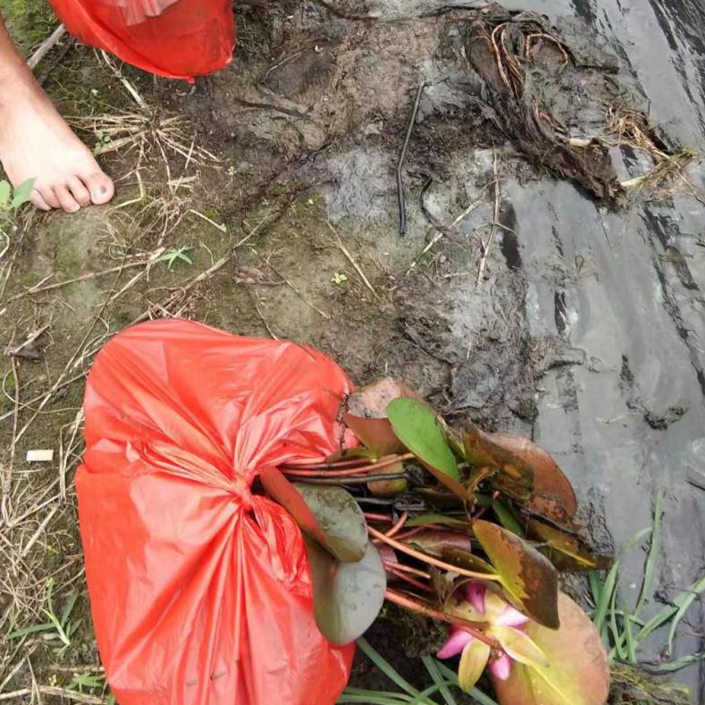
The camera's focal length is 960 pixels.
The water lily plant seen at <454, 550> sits 92.8 cm from the camera.
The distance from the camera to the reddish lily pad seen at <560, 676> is 92.3 cm.
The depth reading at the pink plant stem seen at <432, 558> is 92.6 cm.
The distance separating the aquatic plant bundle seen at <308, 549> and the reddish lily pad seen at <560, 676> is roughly 28.0 cm.
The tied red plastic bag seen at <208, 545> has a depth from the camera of 90.2 cm.
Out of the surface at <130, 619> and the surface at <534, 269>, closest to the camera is the surface at <130, 619>.
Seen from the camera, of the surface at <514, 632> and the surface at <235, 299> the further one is the surface at <235, 299>.
